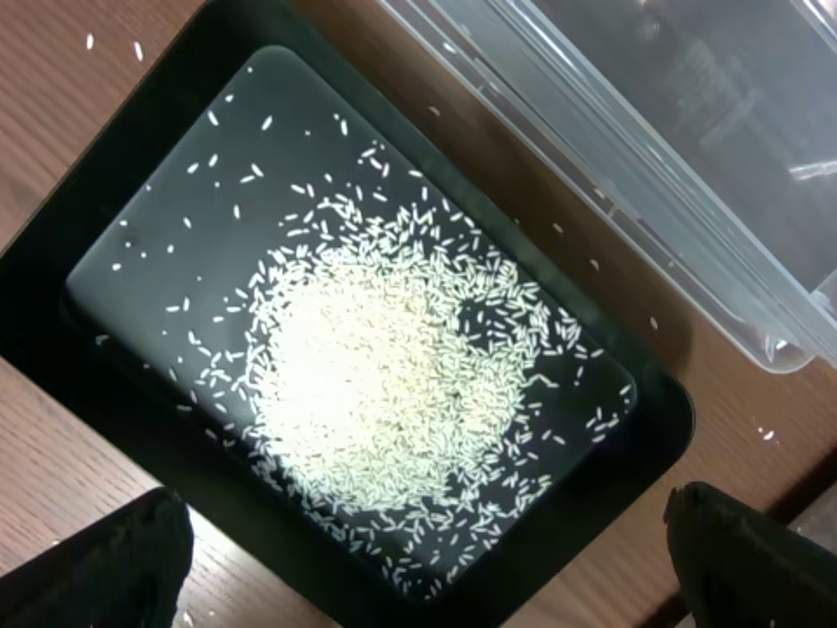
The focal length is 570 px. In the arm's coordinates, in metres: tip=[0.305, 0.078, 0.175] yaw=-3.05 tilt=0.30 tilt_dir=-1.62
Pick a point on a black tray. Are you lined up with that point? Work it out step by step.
Black tray: pixel (39, 334)
Where the gripper would land: (406, 326)
Error right in the picture ≈ -0.169 m
Error up in the picture ≈ -0.003 m
Picture right, in the arm's axes = (cos(yaw), sin(yaw)) = (cos(-3.05), sin(-3.05)) = (-0.996, -0.091)
Picture up, in the arm's axes = (-sin(yaw), cos(yaw)) = (0.091, -0.996)
Move = error right · picture right + error up · picture up = -0.169 · (-0.996, -0.091) + (-0.003) · (0.091, -0.996) = (0.168, 0.018) m
New position = tip + move = (0.305, 0.078) + (0.168, 0.018) = (0.473, 0.096) m
Length of the move = √(0.168² + 0.018²) = 0.169 m
Lined up (within 0.02 m)? 0.169 ≥ 0.02, so no
